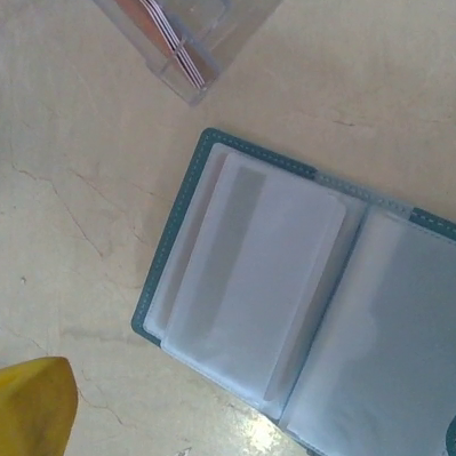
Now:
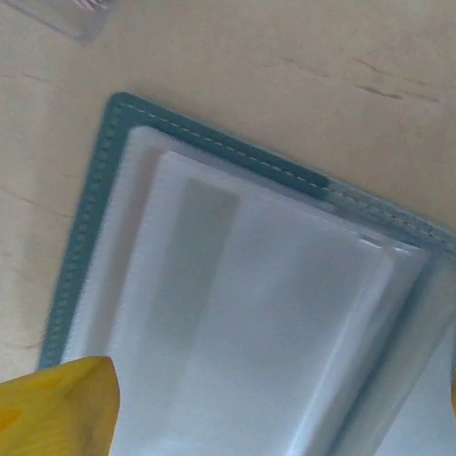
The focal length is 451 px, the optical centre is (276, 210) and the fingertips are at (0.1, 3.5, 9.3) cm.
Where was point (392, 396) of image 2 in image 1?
[346, 292]
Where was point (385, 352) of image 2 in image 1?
[342, 263]
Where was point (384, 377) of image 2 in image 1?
[342, 280]
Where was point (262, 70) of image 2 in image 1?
[283, 115]
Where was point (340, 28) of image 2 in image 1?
[323, 92]
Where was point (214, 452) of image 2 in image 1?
[240, 337]
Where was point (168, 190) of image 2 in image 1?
[228, 174]
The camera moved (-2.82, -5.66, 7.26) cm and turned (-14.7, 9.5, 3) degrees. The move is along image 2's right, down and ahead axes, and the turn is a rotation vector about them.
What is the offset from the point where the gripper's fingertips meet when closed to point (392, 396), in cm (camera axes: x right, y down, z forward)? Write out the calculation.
Same point in image 1: (346, 292)
Lens distortion: small
With the camera's turn undone = (346, 292) rotated by (14.7, -9.5, -3) degrees = (271, 173)
Shift in y = 173 - 396 = -223 px
Pixels from centre = 173 - 210 = -37 px
Depth = (focal length * move down - pixels from centre * move ahead) / shift = (451 * (-5.66) - (-37) * 7.26) / (-223) = (-2552.66 - (-268.62)) / (-223) = -2284.04 / (-223) = 10.2 cm
Right of the camera = (x - centre x) * depth / focal length = (392 - 276) * 10.2 / 451 = 2.6 cm
Down from the camera = (y - centre y) * depth / focal length = (396 - 210) * 10.2 / 451 = 4.2 cm
From the fingertips = (right, down, depth) - fingertips = (2.6, 4.2, 10.2) - (0.1, 3.5, 9.3) = (2.5, 0.7, 0.9) cm
Between the fingers? maybe
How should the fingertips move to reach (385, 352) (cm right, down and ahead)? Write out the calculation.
Same point in image 1: (342, 263)
Lens distortion: small
With the camera's turn undone = (342, 263) rotated by (14.7, -9.5, -3) degrees = (266, 145)
Shift in y = 145 - 352 = -207 px
Pixels from centre = 145 - 210 = -65 px
Depth = (focal length * move down - pixels from centre * move ahead) / shift = (451 * (-5.66) - (-65) * 7.26) / (-207) = (-2552.66 - (-471.9)) / (-207) = -2080.76 / (-207) = 10.1 cm
Right of the camera = (x - centre x) * depth / focal length = (385 - 276) * 10.1 / 451 = 2.4 cm
Down from the camera = (y - centre y) * depth / focal length = (352 - 210) * 10.1 / 451 = 3.2 cm
From the fingertips = (right, down, depth) - fingertips = (2.4, 3.2, 10.1) - (0.1, 3.5, 9.3) = (2.3, -0.3, 0.8) cm
Between the fingers? maybe
